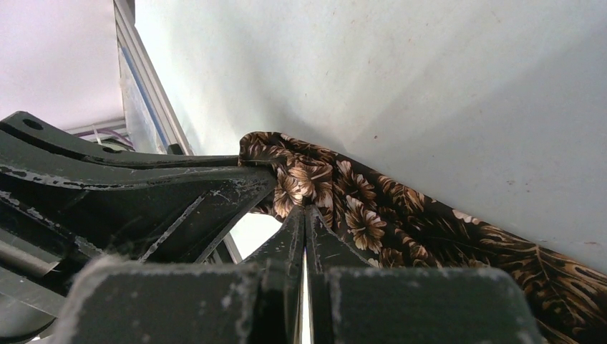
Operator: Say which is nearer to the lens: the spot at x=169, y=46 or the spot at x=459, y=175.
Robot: The spot at x=459, y=175, it seems.
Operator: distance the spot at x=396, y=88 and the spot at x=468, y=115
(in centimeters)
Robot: roughly 2.7 centimetres
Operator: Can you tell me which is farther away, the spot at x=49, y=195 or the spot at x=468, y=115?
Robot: The spot at x=49, y=195, it's more distant.
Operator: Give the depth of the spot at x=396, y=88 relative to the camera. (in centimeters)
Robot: The camera is 10.8 centimetres from the spot at x=396, y=88.
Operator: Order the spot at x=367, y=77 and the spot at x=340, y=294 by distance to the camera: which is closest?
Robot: I'd say the spot at x=340, y=294.
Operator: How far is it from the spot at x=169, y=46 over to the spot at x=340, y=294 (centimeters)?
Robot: I get 30.2 centimetres.
